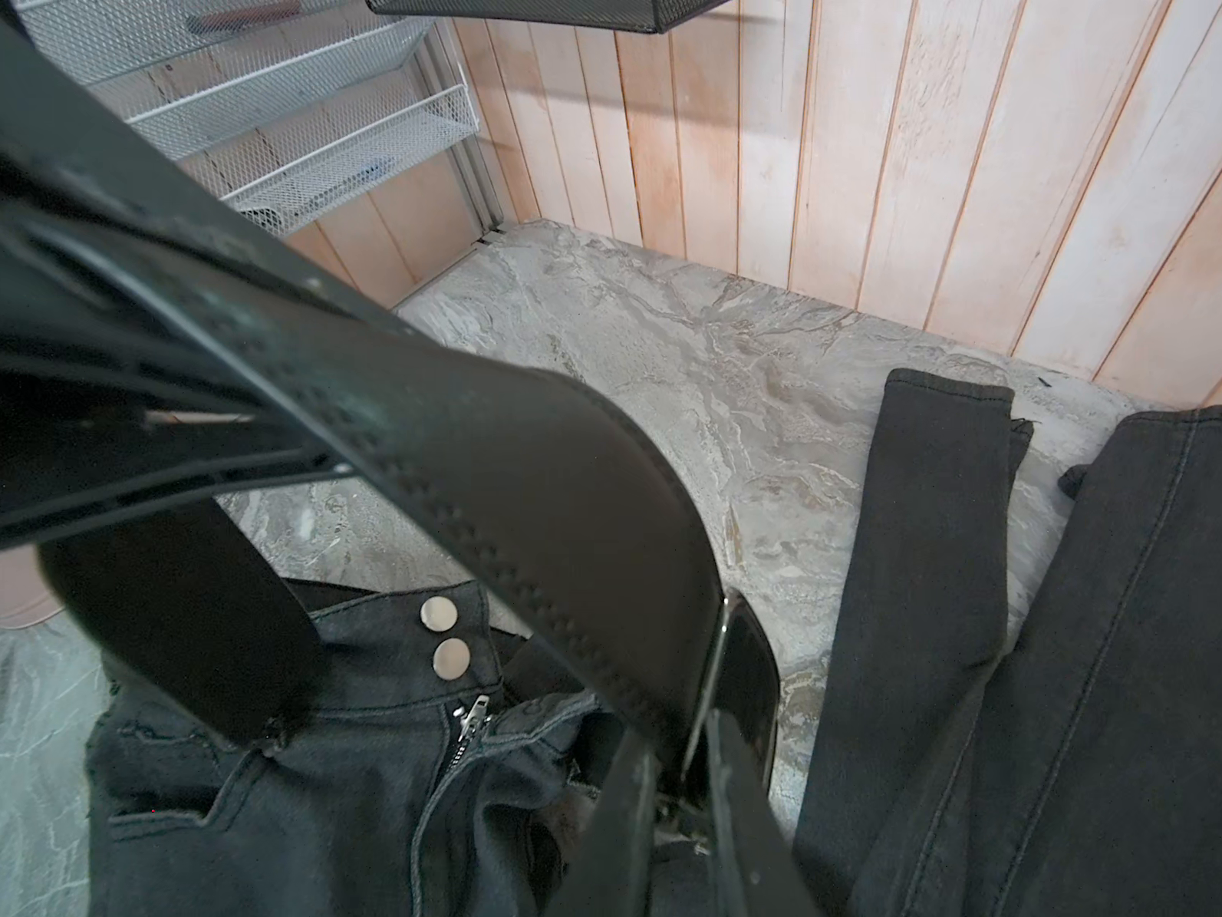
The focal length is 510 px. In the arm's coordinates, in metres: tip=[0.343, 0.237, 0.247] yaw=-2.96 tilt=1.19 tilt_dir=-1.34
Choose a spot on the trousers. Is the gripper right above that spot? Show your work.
Trousers: pixel (1092, 775)
Spot straight below the gripper: (742, 874)
Offset right in the image: about 0.181 m
Offset up in the image: about 0.037 m
Image right, in the arm's axes = (cos(yaw), sin(yaw)) = (cos(-2.96), sin(-2.96)) = (-0.984, -0.181)
Image up, in the arm's axes = (-sin(yaw), cos(yaw)) = (0.181, -0.984)
Move = offset right * image right + offset up * image up = 0.181 * (-0.984, -0.181) + 0.037 * (0.181, -0.984) = (-0.171, -0.069) m
New position = tip + move = (0.343, 0.237) + (-0.171, -0.069) = (0.172, 0.168) m
Length of the move = sqrt((-0.171)^2 + (-0.069)^2) = 0.184 m
Lined up (within 0.02 m)? 0.184 >= 0.02, so no
